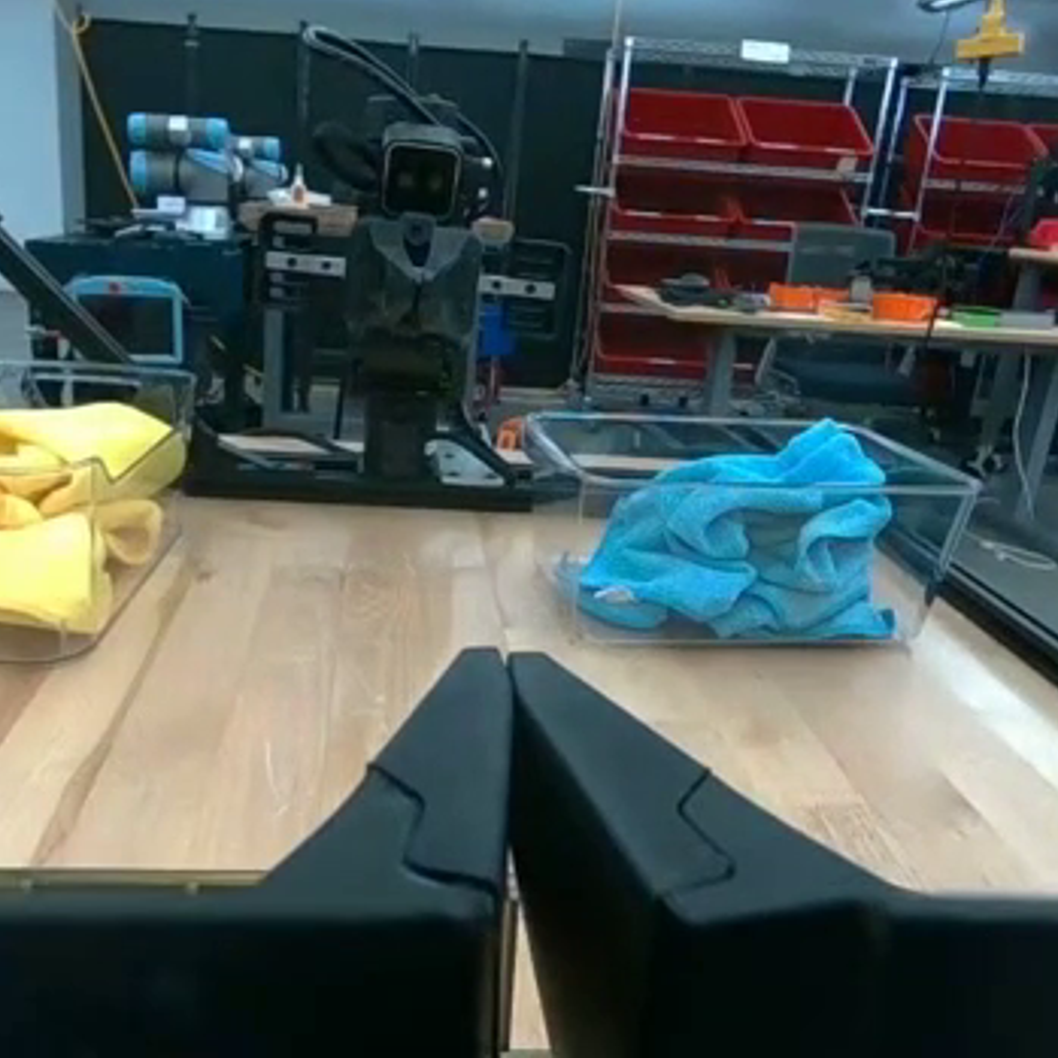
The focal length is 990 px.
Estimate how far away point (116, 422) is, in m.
0.611
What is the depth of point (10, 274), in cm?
69.0
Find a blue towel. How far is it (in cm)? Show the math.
Pixel: (738, 544)
Endpoints: (604, 530), (877, 530)
Size in the image = 877 - 604 = 273 px
True size ≈ 15.4 cm
Distance = focal length * true size / size in the image = 990 * 15.4 / 273 = 55.8 cm
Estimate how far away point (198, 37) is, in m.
3.940
